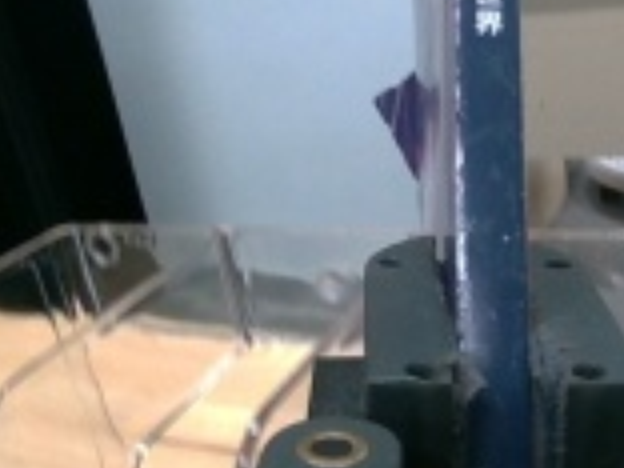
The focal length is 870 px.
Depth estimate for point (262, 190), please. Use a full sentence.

The distance from the camera to point (262, 190) is 187.3 centimeters.

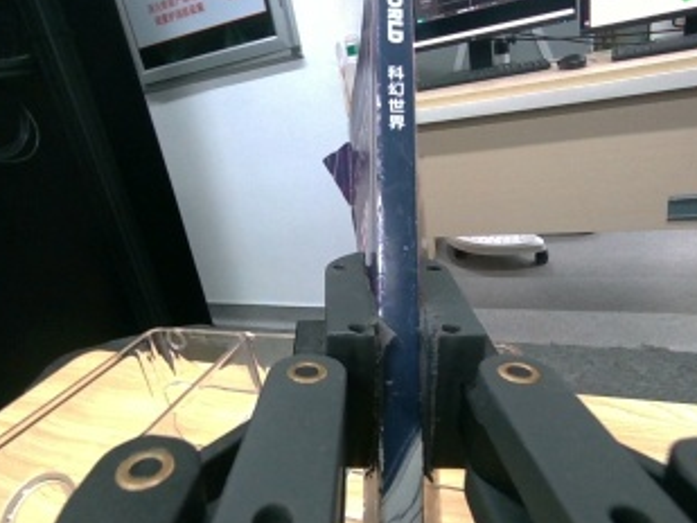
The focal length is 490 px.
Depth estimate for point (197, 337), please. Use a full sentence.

The distance from the camera to point (197, 337) is 30.7 centimeters.

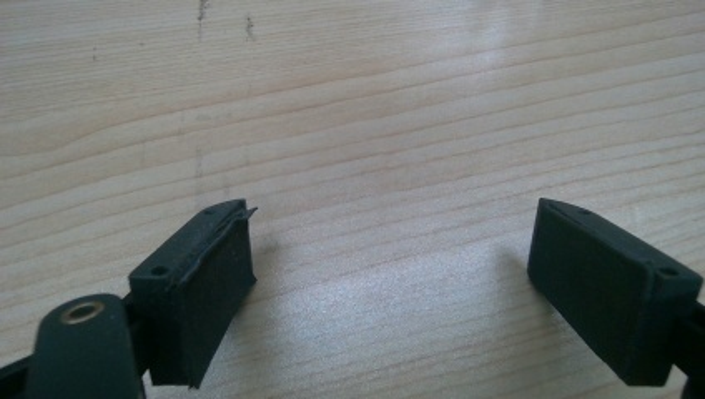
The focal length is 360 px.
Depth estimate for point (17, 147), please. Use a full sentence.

The distance from the camera to point (17, 147) is 13.2 centimeters.

